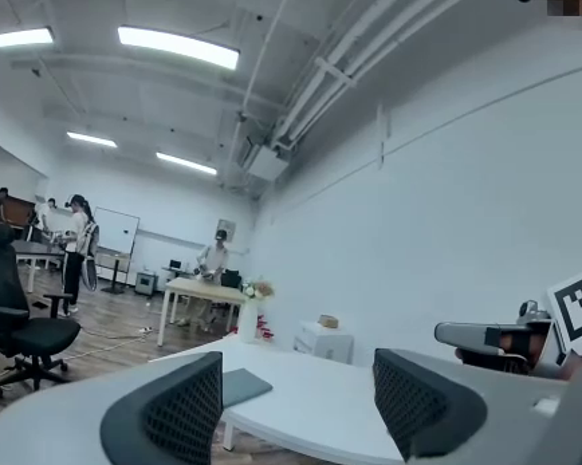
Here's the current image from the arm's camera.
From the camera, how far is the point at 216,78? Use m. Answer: 2.558 metres
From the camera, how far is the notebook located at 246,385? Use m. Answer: 0.550 metres
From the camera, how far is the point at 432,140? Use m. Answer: 1.073 metres
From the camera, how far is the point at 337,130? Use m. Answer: 2.418 metres
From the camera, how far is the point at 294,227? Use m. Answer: 2.837 metres
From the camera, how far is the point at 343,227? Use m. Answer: 1.744 metres
